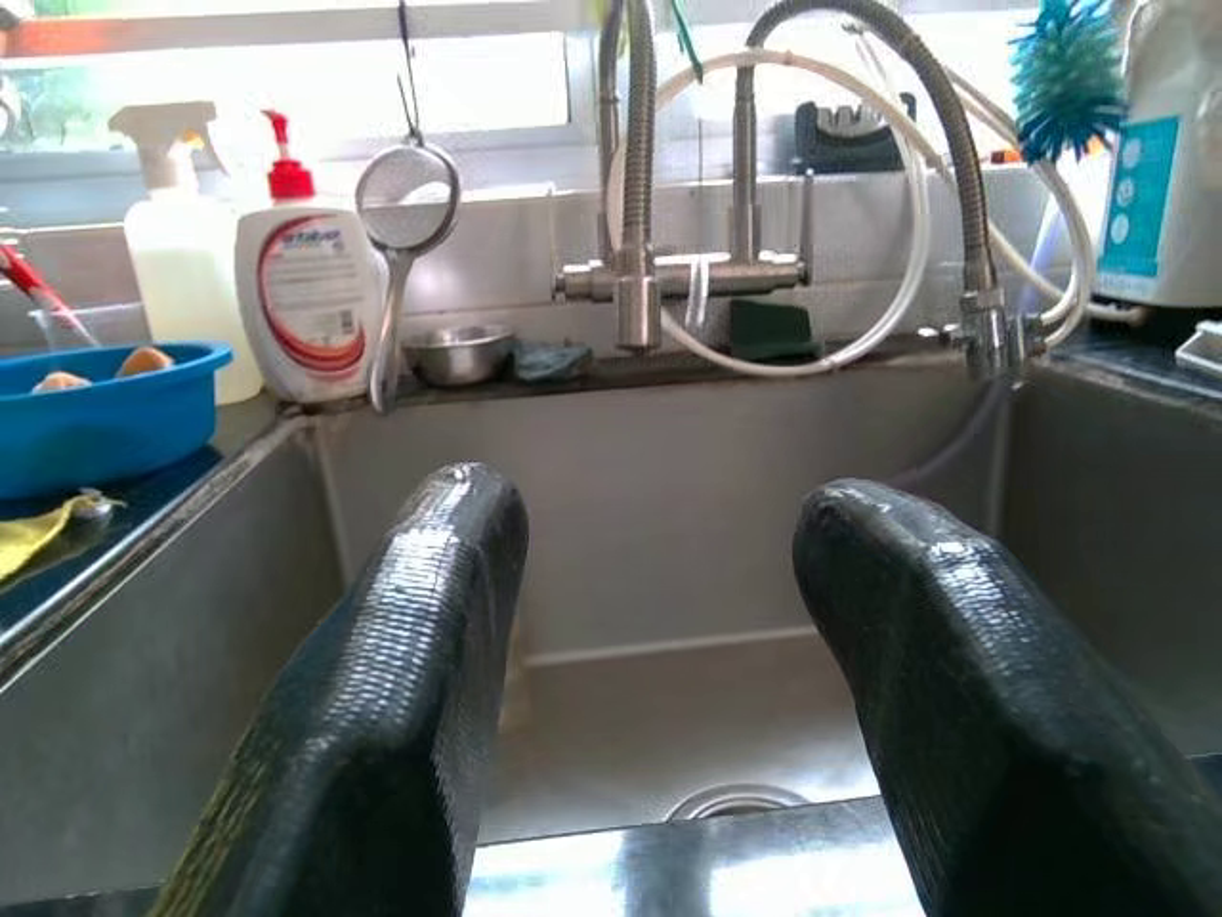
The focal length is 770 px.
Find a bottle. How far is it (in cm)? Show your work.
Location: (180, 230)
Endpoints: (132, 262), (231, 246)
Apparent size = √((231 - 132)² + (262 - 246)²) = 100 px
Physical size ≈ 6.8 cm
Depth = focal length · physical size / apparent size = 770 · 6.8 / 100 = 52.4 cm
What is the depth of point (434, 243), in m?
0.528
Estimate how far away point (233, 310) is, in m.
0.511
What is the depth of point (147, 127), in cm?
49.7
